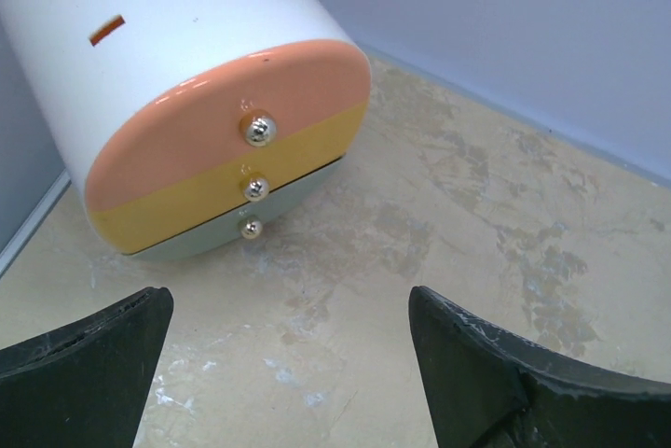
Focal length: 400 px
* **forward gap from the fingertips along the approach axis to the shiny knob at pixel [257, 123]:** 12.5 cm.
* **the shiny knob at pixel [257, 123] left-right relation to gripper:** Left.
